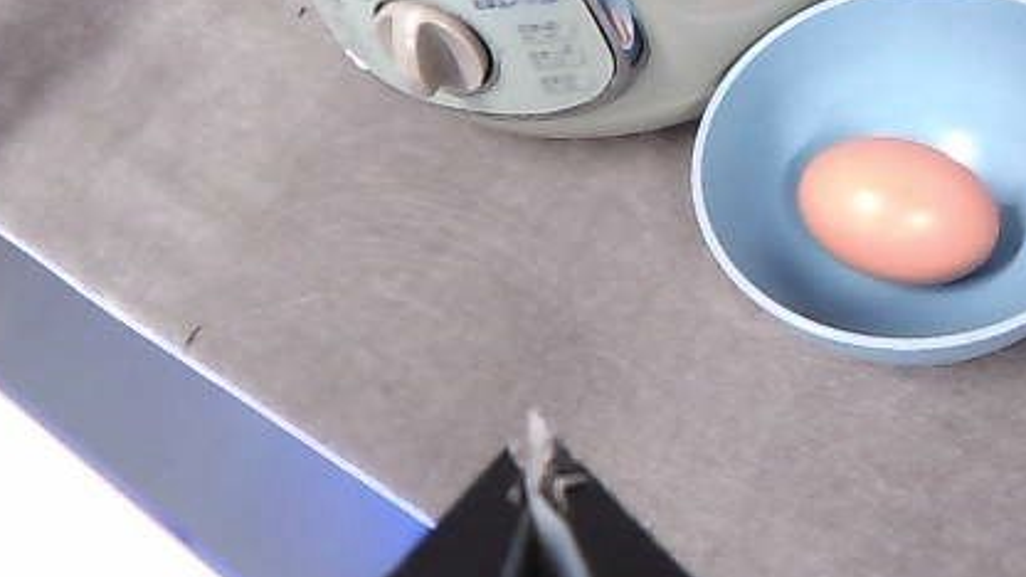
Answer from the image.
Query: Quick check: width of the egg at pixel (x=894, y=205)?
Result: 2.2 inches
Query: how far away is the blue plate at pixel (x=975, y=70) from the camera in this shot
Result: 13.5 inches
